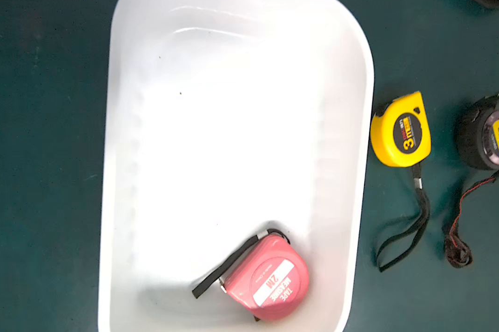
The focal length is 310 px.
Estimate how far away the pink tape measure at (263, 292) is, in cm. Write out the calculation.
Actual size ~ 6.6 cm
Opposite edges: (230, 255), (285, 316)
Size in the image = sqrt((285 - 230)**2 + (316 - 255)**2) = 82 px
Depth = focal length * actual size / size in the image = 310 * 6.6 / 82 = 25.0 cm
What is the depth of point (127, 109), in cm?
20.8
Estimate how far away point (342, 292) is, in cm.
22.7
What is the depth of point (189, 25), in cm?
23.0
